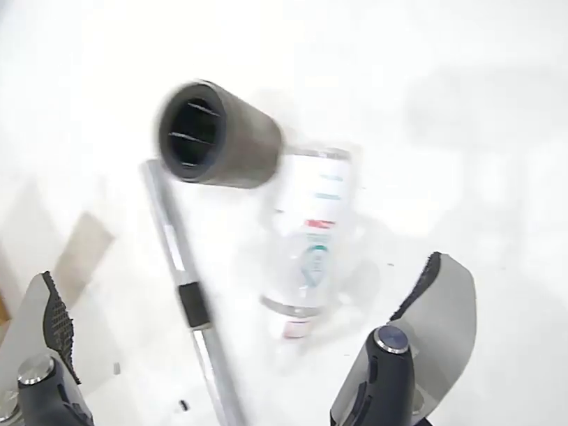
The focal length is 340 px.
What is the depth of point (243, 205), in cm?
24.0
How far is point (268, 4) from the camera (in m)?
0.212
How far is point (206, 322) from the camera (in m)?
0.251
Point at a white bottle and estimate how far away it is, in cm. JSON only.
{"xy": [311, 201], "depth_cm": 18.0}
